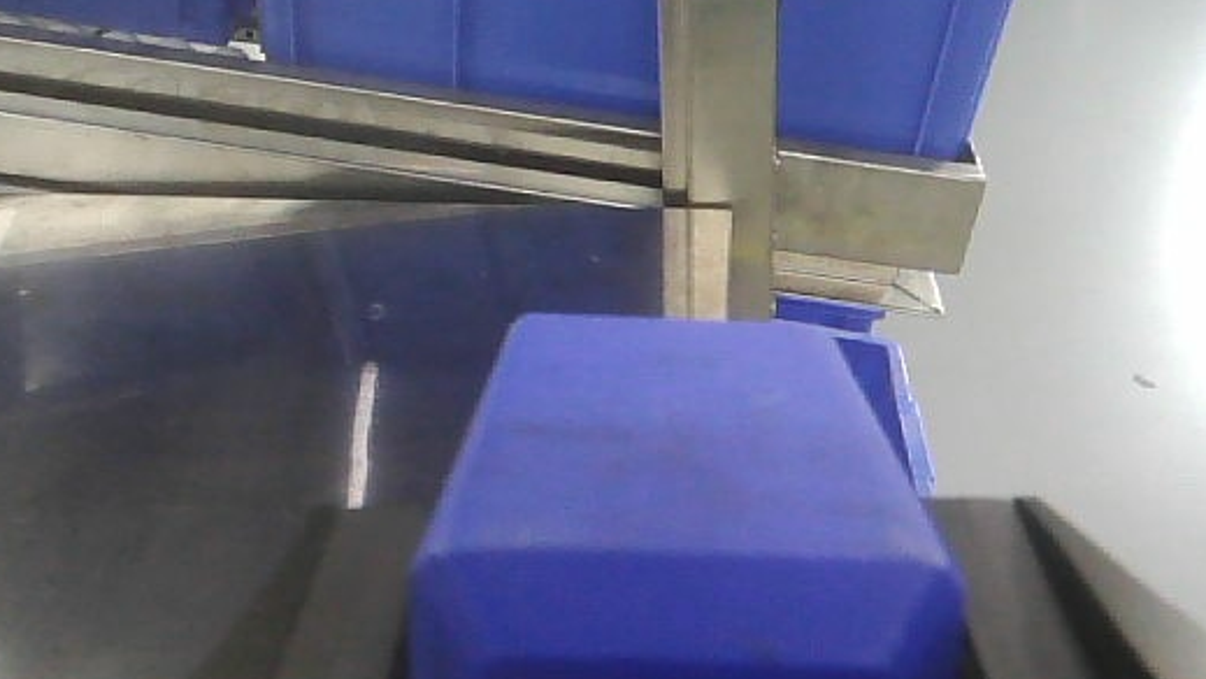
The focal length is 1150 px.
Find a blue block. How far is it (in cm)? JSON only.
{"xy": [684, 573], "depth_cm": 7.9}
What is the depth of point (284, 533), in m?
0.427
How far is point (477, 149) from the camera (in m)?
0.700
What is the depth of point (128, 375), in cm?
51.7
